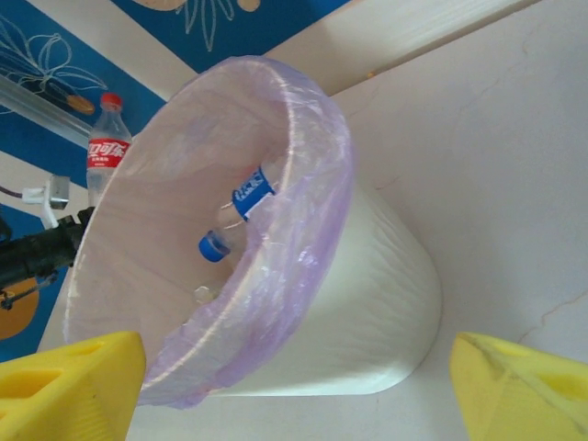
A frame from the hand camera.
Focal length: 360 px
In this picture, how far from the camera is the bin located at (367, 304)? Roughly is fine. 27 centimetres.
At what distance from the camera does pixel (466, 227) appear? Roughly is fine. 42 centimetres.
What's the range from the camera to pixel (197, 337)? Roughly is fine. 18 centimetres.
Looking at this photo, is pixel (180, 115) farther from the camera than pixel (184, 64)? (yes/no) No.
